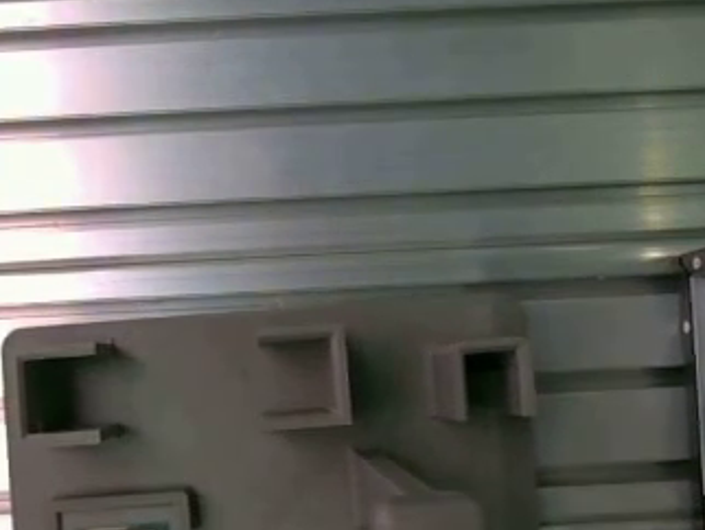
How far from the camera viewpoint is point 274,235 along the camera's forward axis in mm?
372

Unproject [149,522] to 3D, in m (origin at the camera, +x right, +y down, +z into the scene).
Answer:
(-0.081, 0.104, 0.337)

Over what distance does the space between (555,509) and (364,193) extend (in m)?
0.156

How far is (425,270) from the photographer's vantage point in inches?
14.82

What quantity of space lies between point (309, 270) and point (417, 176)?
0.201ft

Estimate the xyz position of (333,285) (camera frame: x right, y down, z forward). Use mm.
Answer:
(-8, 9, 372)

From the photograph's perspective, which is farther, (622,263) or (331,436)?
(622,263)

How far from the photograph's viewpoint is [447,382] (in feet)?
1.095

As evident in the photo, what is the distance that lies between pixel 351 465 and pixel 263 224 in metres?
0.108

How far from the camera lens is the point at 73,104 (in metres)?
0.369

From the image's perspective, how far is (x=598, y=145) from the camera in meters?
0.390

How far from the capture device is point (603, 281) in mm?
384

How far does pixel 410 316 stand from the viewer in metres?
0.368

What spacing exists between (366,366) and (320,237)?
0.192ft

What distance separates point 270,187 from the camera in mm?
374

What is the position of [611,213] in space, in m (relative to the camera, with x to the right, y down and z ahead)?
(0.110, -0.021, 0.387)

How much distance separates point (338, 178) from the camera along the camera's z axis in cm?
37.7

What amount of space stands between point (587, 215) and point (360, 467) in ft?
0.480

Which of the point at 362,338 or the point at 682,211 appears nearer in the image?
the point at 362,338

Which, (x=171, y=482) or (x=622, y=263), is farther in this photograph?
(x=622, y=263)

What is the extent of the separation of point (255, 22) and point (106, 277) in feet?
0.418
